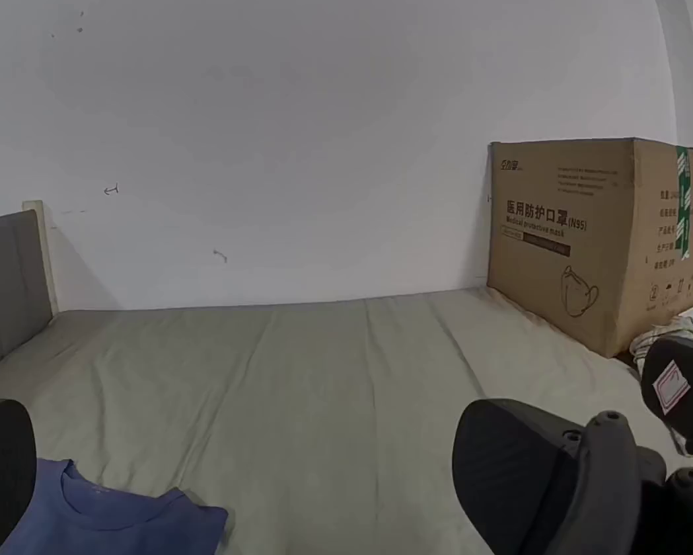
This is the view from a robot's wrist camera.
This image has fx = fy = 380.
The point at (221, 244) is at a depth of 109 centimeters.
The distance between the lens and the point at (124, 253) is 102 centimeters.
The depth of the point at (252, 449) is 54 centimeters.
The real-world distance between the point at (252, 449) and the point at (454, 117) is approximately 112 centimeters.
